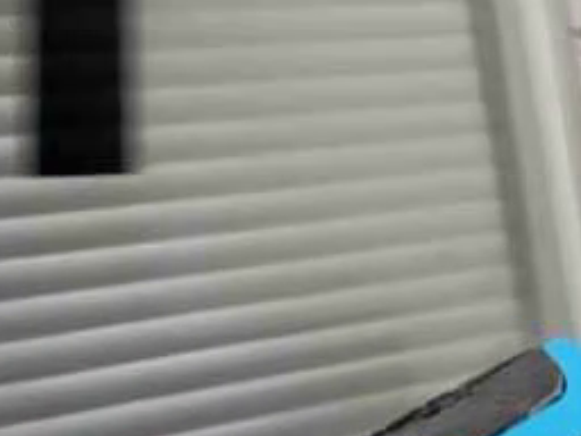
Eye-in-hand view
The distance from the camera to the point at 364,389 is 6.2 inches.
The point at 273,369 appears at a camera distance of 6.1 inches.
From where the picture was taken, the point at 160,203 is about 6.1 inches away.
The z-distance from the camera to the point at 275,60 is 6.3 inches.
A string stretched from the point at 364,389 to the point at 275,60 would measure 2.1 inches.
The scene depth at the point at 493,3 is 6.7 inches.
